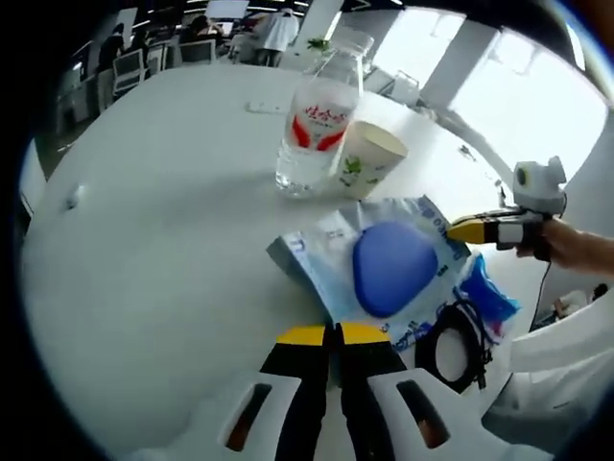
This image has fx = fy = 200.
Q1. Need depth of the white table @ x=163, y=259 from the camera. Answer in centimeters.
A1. 12.9 cm

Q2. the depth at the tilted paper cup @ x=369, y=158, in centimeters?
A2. 20.0 cm

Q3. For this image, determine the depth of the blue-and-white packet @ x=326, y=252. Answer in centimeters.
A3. 14.9 cm

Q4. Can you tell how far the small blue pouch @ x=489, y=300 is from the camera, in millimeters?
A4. 207 mm

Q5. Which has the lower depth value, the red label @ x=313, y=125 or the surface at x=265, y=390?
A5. the surface at x=265, y=390

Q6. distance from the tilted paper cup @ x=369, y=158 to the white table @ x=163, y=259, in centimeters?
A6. 22.0 cm

